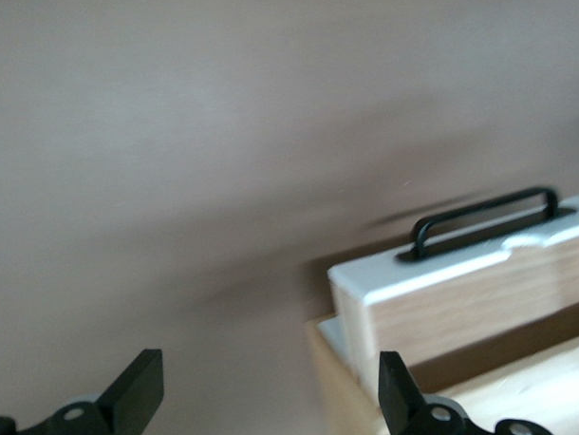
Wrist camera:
the spot at pixel <521, 11> distance from lens: 0.49m
greater camera distance (the spot at pixel <102, 139>, the spot at pixel <326, 334>): the spot at pixel <326, 334>
depth reading for the spot at pixel <291, 428>: 0.51m
the spot at pixel <110, 21>–the spot at pixel <521, 11> distance: 0.52m
